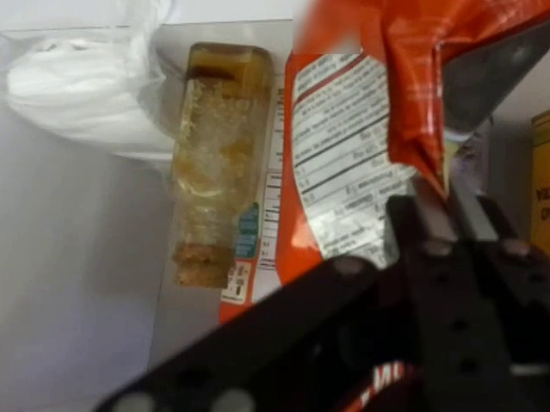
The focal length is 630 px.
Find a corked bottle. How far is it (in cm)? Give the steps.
Pixel: (228, 77)
Edge pixels: (201, 285), (236, 45)
Span in the image = sqrt((236 - 201)^2 + (285 - 45)^2) = 243 px
Physical span: about 11.9 cm
Depth = focal length * physical span / span in the image = 630 * 11.9 / 243 = 30.9 cm
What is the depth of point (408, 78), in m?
0.159
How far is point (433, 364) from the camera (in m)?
0.089
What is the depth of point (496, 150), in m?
0.415
